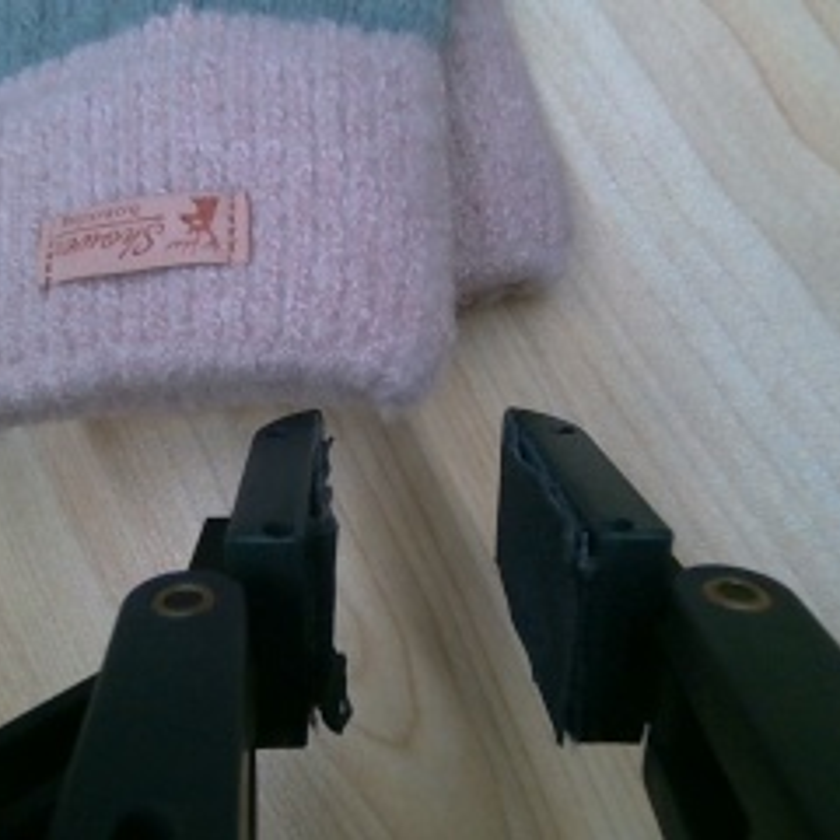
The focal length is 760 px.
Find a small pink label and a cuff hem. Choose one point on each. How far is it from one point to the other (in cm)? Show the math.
Small pink label: pixel (141, 239), depth ≈ 10.9 cm
Cuff hem: pixel (187, 372), depth ≈ 10.8 cm
Offset in the image plane ≈ 2.0 cm
Depth offset = 10.9 − 10.8 = 0.1 cm
Straight-line distance = √(offset in the image plane² + depth offset²) = √(2.0² + 0.1²) = 2.0 cm
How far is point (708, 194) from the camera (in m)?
0.132
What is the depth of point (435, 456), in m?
0.133
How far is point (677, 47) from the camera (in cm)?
13.4
